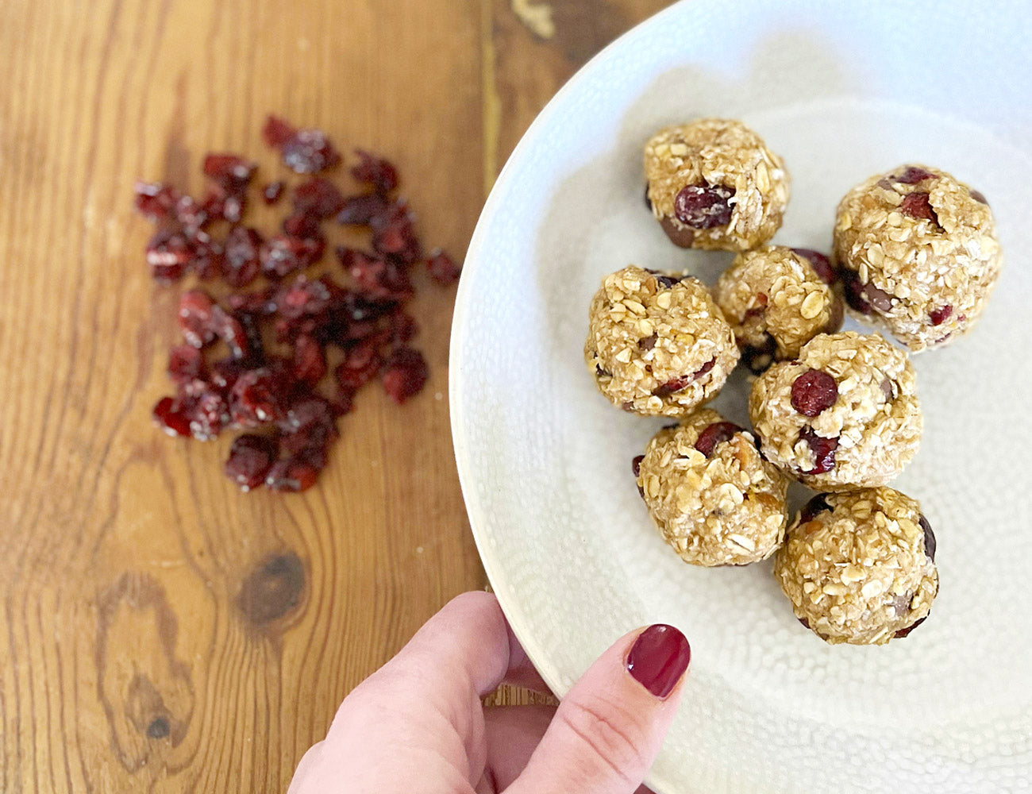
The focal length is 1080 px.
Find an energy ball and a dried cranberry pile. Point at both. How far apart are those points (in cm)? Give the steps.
Energy ball: pixel (917, 254), depth ≈ 24.4 cm
Dried cranberry pile: pixel (285, 308), depth ≈ 30.6 cm
Gap in the image plane ≈ 15.6 cm
Depth gap = 30.6 - 24.4 = 6.2 cm
Total distance = sqrt(gap in the image plane^2 + depth gap^2) = sqrt(15.6^2 + 6.2^2) = 16.8 cm
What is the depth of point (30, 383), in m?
0.309
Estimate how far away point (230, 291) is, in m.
0.315
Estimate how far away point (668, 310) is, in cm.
24.8
